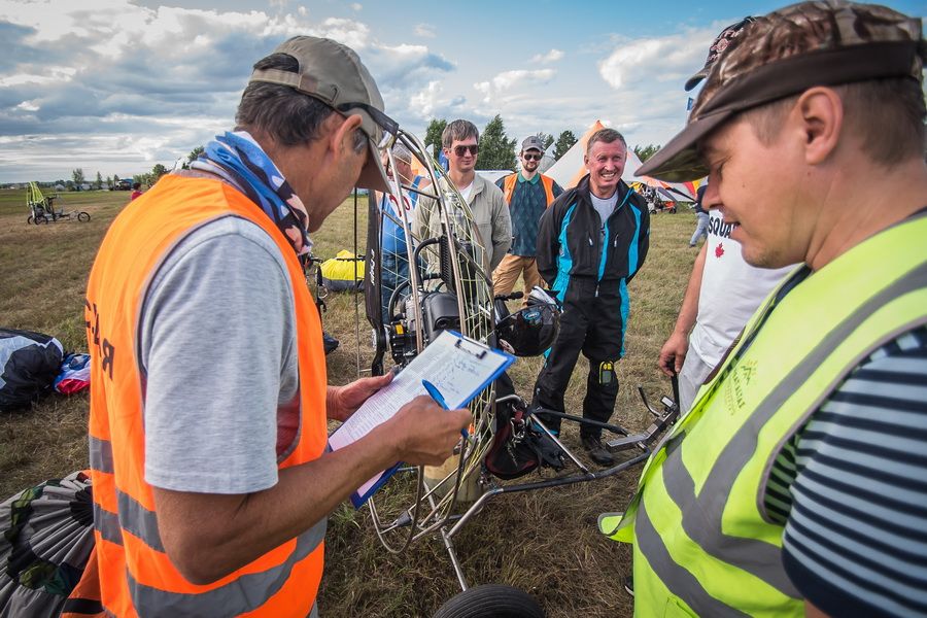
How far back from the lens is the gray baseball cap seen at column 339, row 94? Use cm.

62.4 cm.

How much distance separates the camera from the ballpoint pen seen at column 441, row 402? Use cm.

62.9 cm.

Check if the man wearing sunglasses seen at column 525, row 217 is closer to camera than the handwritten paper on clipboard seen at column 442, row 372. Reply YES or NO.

NO.

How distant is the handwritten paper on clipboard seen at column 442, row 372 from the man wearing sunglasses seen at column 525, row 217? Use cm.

226.5 cm.

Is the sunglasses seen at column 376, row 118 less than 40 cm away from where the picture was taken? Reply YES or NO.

NO.

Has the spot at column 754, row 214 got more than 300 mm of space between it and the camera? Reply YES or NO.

YES.

